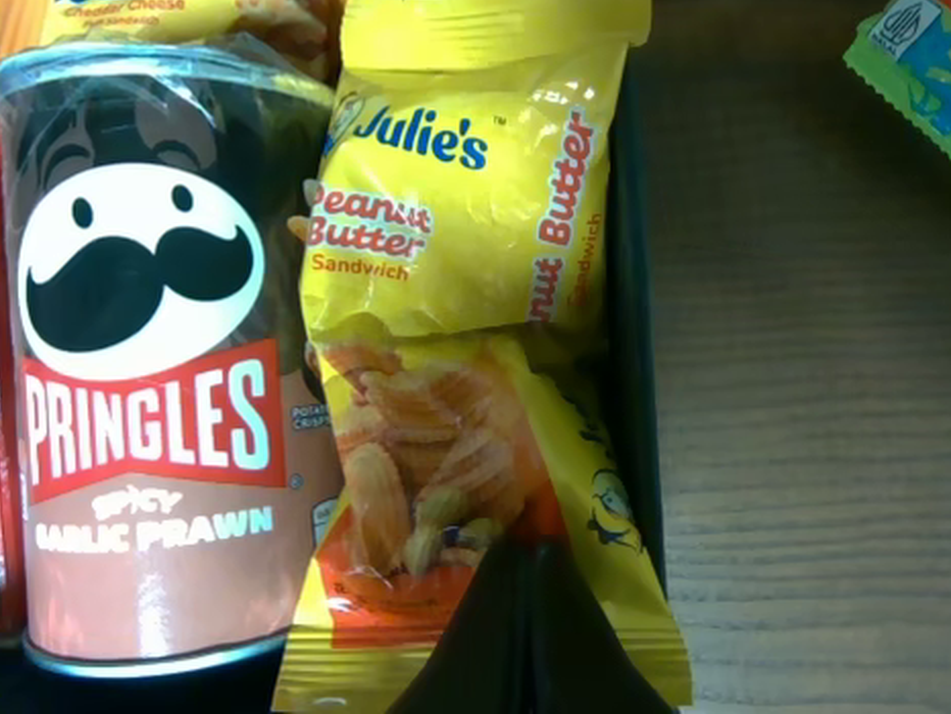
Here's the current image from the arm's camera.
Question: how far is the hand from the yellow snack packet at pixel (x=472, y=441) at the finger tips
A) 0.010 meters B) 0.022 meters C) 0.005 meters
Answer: B

